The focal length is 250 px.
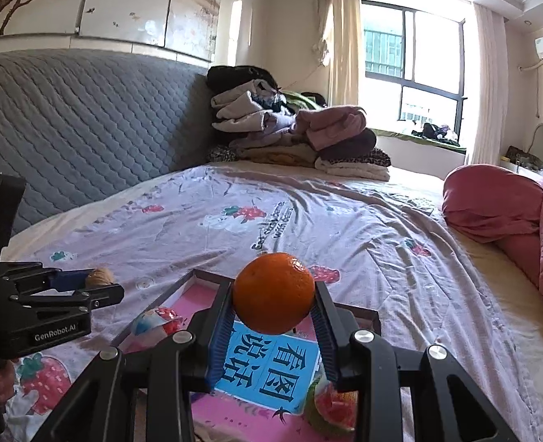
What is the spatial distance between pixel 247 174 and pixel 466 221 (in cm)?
80.3

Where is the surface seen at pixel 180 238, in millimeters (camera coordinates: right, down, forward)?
(-202, 38, 531)

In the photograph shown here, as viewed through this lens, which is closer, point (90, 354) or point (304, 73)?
point (90, 354)

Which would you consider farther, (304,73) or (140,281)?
(304,73)

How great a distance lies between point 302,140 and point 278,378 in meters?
1.22

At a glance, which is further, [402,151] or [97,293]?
[402,151]

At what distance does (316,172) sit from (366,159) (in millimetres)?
269

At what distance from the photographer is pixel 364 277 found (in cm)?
44.0

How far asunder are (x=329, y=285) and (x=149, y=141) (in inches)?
37.09

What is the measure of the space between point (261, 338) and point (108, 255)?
35.9 centimetres

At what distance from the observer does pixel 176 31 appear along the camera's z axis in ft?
3.77

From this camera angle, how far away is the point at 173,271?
419mm

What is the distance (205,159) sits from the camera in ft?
4.40

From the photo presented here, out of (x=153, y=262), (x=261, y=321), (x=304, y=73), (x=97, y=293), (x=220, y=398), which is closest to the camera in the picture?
(x=261, y=321)

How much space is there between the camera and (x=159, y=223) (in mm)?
584

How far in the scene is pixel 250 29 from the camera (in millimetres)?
2058

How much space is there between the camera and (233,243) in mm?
527

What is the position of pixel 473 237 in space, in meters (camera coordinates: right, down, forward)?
(0.614, 0.049, 0.584)

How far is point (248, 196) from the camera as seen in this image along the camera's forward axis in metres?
0.78

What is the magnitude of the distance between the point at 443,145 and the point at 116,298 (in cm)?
304.6

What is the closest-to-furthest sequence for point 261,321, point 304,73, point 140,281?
point 261,321 → point 140,281 → point 304,73

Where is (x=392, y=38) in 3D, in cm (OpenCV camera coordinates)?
(163.5, -248.7, 245.5)

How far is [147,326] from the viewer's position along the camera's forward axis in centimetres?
25.0
